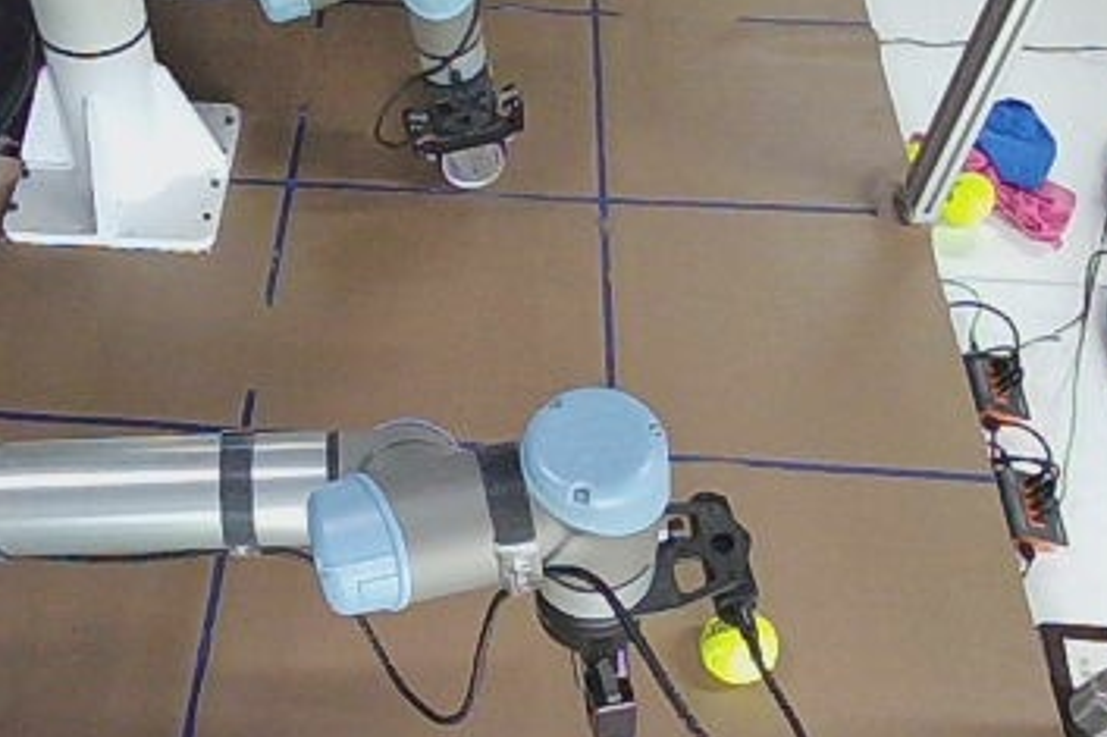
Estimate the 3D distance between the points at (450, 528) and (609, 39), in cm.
126.9
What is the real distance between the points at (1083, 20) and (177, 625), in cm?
174.8
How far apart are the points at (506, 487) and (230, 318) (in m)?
0.807
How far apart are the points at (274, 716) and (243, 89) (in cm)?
91.7
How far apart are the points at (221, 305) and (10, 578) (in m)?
0.405
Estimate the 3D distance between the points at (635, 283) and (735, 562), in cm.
73.1
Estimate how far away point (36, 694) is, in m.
1.078
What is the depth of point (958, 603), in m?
1.130
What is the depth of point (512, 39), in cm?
165.4
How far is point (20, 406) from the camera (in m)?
1.270
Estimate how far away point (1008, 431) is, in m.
1.368
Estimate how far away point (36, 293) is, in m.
1.367
